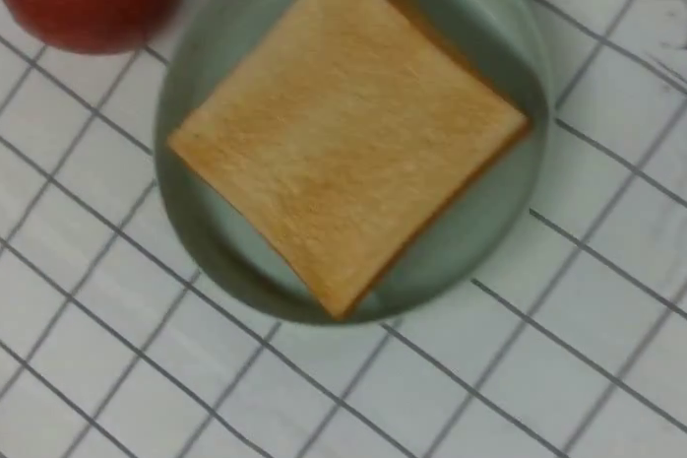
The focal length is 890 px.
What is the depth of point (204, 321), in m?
0.426
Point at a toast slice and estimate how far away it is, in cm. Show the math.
Position in the image: (352, 126)
Edge pixels: (253, 224), (434, 40)
Size in pixels = sqrt((434 - 253)^2 + (224 - 40)^2) = 258 px
Physical size: about 11.1 cm
Distance = focal length * physical size / size in pixels = 890 * 11.1 / 258 = 38.3 cm
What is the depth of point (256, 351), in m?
0.419
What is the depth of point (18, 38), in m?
0.467
